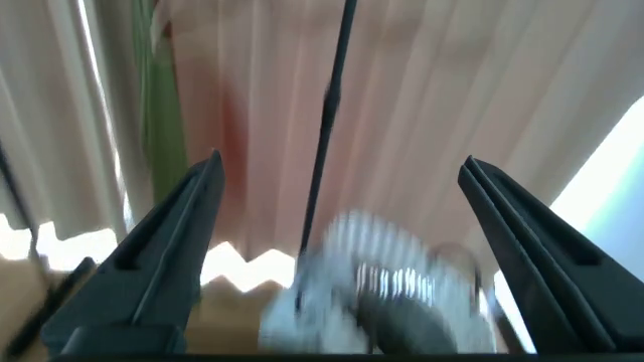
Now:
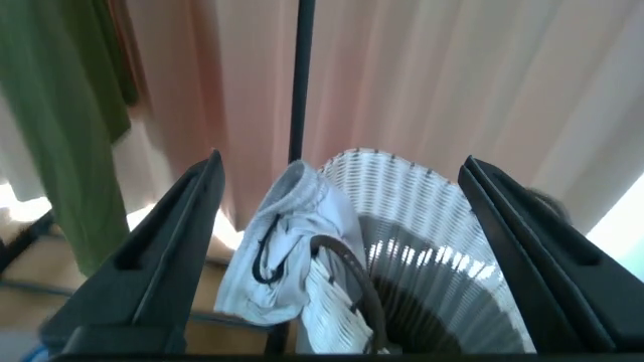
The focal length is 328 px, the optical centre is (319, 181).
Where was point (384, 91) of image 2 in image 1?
[364, 162]
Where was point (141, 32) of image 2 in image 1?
[191, 127]
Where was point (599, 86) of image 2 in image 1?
[509, 166]
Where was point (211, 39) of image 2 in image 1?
[241, 130]
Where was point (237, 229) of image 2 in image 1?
[247, 260]
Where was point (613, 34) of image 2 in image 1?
[514, 135]
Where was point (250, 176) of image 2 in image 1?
[259, 221]
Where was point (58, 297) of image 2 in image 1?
hidden
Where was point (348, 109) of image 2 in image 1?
[337, 174]
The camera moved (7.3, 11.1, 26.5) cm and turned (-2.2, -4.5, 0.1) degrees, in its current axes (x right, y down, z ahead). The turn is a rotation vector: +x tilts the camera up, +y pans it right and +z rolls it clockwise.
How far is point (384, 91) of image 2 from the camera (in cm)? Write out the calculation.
In image 1: (364, 162)
Lens distortion: small
With the camera's turn undone = (364, 162) rotated by (2.2, 4.5, -0.1) degrees = (391, 149)
Disparity in y = 149 - 91 = 58 px
Pixels from centre = 149 - 181 = -32 px
Depth = (focal length * move down - pixels from centre * move ahead) / disparity = (328 * 11.1 - (-32) * 26.5) / 58 = (3640.8 - (-848)) / 58 = 4488.8 / 58 = 77.4 cm
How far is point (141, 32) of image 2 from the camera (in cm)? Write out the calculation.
In image 1: (191, 127)
Lens distortion: small
With the camera's turn undone = (191, 127) rotated by (2.2, 4.5, -0.1) degrees = (219, 116)
Disparity in y = 116 - 32 = 84 px
Pixels from centre = 116 - 181 = -65 px
Depth = (focal length * move down - pixels from centre * move ahead) / disparity = (328 * 11.1 - (-65) * 26.5) / 84 = (3640.8 - (-1722.5)) / 84 = 5363.3 / 84 = 63.8 cm
